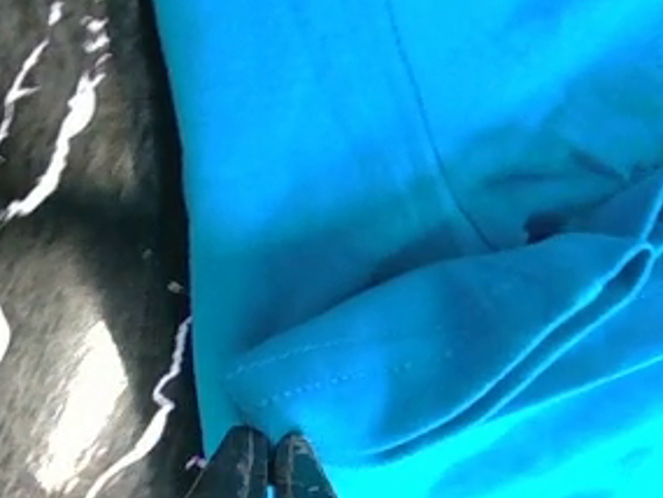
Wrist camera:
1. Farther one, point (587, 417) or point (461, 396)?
Point (587, 417).
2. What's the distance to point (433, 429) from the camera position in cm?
19.1 centimeters.
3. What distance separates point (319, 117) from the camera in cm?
17.7 centimeters.
